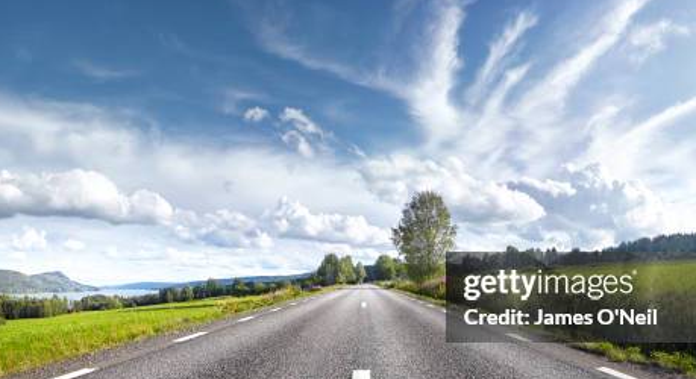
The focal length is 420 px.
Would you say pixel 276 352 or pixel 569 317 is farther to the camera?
pixel 569 317

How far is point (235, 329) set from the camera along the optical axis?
33.9 feet

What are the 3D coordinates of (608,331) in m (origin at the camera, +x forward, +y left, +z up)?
(9.07, -5.94, -3.25)

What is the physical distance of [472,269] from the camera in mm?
25523

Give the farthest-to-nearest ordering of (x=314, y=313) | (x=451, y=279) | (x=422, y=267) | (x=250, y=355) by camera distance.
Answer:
(x=422, y=267)
(x=451, y=279)
(x=314, y=313)
(x=250, y=355)

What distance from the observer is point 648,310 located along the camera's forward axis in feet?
28.0

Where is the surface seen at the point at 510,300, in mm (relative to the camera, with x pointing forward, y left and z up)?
(15142, -6094, -4223)

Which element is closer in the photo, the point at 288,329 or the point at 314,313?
the point at 288,329

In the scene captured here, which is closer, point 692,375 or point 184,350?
point 692,375

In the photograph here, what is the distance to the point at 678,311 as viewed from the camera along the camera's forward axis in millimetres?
7576

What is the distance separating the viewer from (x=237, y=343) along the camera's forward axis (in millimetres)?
7916

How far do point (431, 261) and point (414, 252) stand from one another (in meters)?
2.10

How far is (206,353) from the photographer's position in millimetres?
6787

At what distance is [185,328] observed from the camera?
468 inches

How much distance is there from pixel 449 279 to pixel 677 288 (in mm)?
17280

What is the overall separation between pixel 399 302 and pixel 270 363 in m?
16.6

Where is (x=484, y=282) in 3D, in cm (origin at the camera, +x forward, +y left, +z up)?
(1951, -658, -454)

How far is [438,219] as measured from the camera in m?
42.6

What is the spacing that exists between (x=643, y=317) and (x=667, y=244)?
50.7m

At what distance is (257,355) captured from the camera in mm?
6540

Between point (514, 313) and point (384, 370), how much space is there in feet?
34.6

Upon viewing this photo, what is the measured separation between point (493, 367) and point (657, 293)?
556cm

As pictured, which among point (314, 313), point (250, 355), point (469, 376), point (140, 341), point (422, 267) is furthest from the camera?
point (422, 267)
